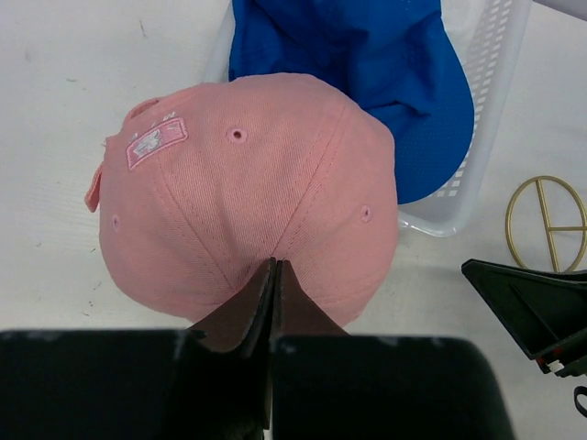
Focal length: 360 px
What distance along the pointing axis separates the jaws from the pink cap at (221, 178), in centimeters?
In the gripper's forward direction, the gap from the tips to the pink cap at (221, 178) measures 2.3 centimeters.
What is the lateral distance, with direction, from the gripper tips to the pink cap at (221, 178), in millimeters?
To be in line with the pink cap at (221, 178), the fingertips should slide 23 millimeters to the left.
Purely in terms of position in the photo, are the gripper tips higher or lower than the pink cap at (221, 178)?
The gripper tips are lower in the photo.
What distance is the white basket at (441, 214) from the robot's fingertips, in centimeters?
The separation between the fingertips and the white basket at (441, 214) measures 24.3 centimeters.
